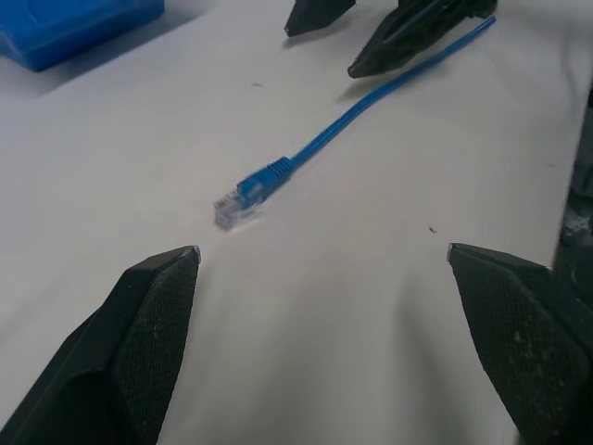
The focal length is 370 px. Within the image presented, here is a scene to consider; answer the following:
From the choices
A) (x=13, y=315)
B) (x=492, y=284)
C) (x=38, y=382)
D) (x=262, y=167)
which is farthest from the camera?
(x=262, y=167)

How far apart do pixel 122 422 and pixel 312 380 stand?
0.06 m

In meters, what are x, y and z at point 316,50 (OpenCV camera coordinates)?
(0.013, -0.112, 0.234)

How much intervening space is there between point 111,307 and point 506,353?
78 mm

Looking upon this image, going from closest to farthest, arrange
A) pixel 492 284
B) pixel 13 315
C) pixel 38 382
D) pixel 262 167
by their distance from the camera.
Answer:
1. pixel 38 382
2. pixel 492 284
3. pixel 13 315
4. pixel 262 167

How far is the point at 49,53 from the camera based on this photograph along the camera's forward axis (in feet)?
0.68

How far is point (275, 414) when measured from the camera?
0.10 meters

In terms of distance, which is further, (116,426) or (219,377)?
(219,377)

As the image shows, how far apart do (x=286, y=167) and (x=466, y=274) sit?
0.09m

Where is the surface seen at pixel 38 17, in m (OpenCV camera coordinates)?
(-0.142, -0.114, 0.199)

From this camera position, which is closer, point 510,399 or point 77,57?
point 510,399

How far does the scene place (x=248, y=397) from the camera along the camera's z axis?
0.350 feet

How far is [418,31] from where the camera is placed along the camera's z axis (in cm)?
18.2

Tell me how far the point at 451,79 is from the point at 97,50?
0.719 feet

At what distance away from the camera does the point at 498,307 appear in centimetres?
7.8

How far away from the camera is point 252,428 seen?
0.10m

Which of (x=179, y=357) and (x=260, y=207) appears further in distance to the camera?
(x=260, y=207)

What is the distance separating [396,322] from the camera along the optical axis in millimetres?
125

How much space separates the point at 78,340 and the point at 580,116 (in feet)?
0.85

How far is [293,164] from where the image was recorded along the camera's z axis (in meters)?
0.16

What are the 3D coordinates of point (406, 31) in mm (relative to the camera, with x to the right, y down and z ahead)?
(54, -95, 180)

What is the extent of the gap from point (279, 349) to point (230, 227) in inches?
2.05

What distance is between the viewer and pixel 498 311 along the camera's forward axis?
7.8 cm
